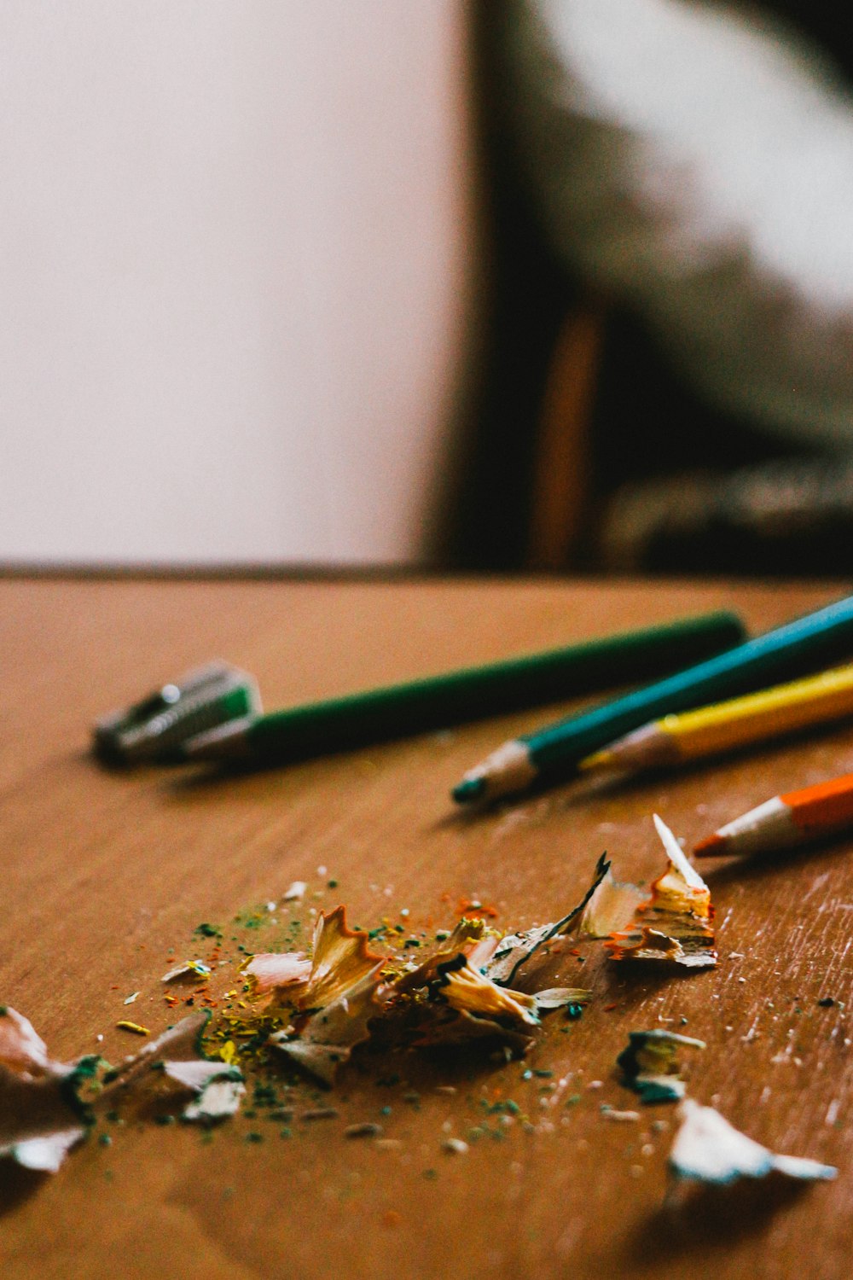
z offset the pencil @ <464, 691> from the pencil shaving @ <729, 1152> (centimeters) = 10.7
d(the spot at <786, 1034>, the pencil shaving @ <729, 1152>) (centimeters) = 2.2
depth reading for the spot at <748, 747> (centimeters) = 28.4
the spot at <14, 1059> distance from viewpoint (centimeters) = 21.3
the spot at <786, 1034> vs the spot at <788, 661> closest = spot at <786, 1034>
